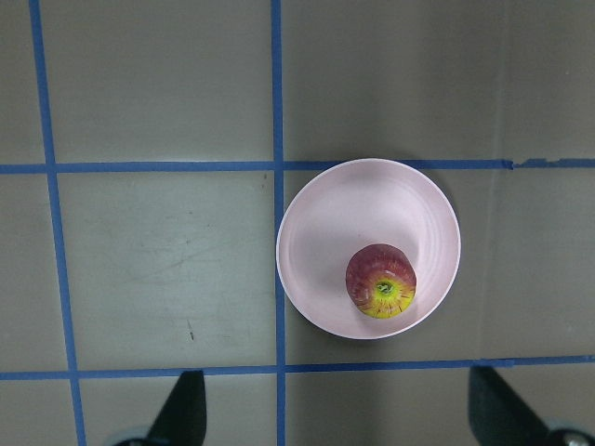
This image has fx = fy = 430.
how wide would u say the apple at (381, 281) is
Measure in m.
approx. 0.069 metres
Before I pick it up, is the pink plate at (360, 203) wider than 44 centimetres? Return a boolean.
false
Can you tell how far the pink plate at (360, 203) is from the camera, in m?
approx. 0.476 metres
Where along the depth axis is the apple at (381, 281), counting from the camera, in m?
approx. 0.423 metres
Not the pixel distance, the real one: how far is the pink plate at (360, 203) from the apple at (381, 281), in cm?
approx. 9.5 centimetres
